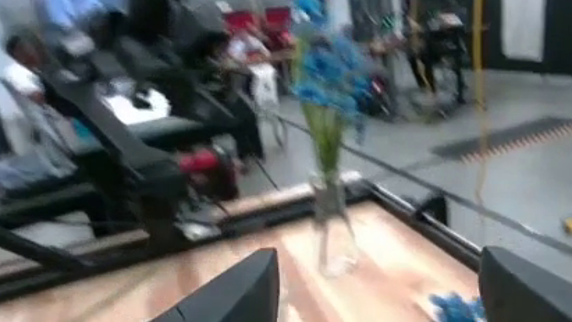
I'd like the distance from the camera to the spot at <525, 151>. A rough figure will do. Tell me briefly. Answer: Seen from the camera, the spot at <525, 151> lies at a depth of 13 ft.
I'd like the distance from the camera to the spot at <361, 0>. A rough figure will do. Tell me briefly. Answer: Seen from the camera, the spot at <361, 0> lies at a depth of 18 ft.
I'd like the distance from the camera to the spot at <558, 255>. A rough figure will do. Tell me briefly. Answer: Seen from the camera, the spot at <558, 255> lies at a depth of 7 ft.
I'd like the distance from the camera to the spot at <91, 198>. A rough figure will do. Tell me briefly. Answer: Seen from the camera, the spot at <91, 198> lies at a depth of 4 ft.
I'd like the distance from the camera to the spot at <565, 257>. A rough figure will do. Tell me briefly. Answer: Seen from the camera, the spot at <565, 257> lies at a depth of 7 ft.
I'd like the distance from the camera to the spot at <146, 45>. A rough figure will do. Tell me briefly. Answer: Seen from the camera, the spot at <146, 45> lies at a depth of 2 ft.
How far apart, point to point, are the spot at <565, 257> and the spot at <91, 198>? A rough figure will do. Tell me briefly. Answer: distance from the spot at <565, 257> to the spot at <91, 198> is roughly 7 ft
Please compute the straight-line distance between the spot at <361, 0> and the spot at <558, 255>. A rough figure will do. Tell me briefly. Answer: A string stretched from the spot at <361, 0> to the spot at <558, 255> would measure 13 ft.
